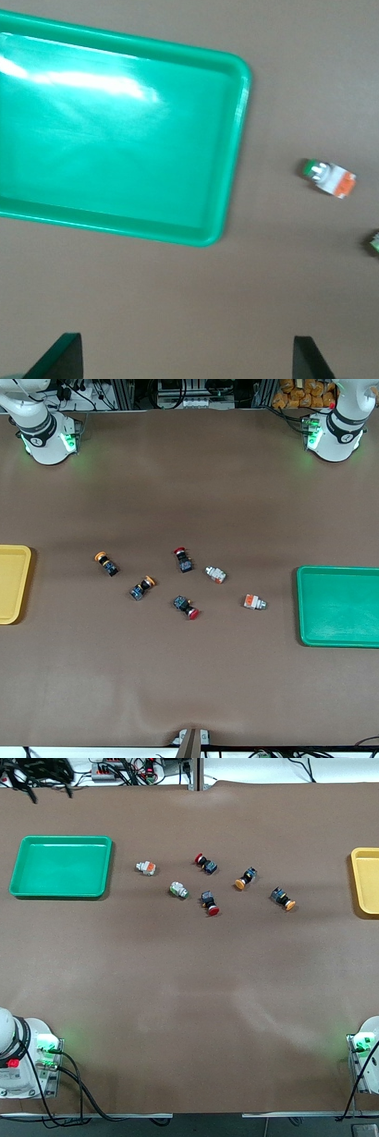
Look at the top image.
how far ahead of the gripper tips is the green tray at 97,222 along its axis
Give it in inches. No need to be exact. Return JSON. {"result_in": 13}
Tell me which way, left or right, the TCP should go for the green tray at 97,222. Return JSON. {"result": "left"}
